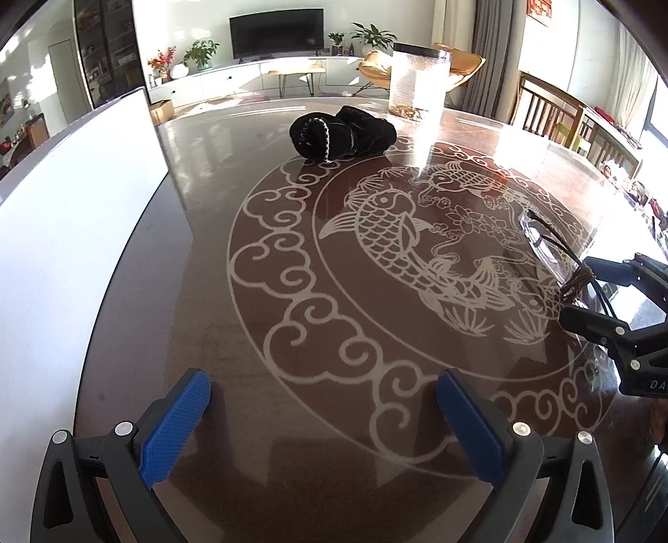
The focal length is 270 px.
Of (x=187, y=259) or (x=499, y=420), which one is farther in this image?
(x=187, y=259)

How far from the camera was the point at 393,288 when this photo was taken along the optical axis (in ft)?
0.46

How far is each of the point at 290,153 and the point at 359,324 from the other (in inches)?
7.42

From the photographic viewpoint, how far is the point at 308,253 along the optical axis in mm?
154

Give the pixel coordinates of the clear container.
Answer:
(420,84)

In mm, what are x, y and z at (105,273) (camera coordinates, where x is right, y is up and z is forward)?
(-153, 2, 131)

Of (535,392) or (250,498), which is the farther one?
(535,392)

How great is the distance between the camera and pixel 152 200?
0.20 metres

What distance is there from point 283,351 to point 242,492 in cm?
6.7

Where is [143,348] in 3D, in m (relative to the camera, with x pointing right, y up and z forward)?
(-0.101, -0.039, 0.111)

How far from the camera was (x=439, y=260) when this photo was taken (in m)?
0.15

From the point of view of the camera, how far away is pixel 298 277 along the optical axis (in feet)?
0.47

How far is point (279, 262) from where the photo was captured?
0.15 m

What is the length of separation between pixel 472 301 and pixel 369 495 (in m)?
0.11

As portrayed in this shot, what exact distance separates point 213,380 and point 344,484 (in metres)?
0.07

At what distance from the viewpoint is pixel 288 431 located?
93 millimetres

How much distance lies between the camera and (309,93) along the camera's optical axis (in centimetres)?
199.9

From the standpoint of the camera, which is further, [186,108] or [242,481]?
[186,108]
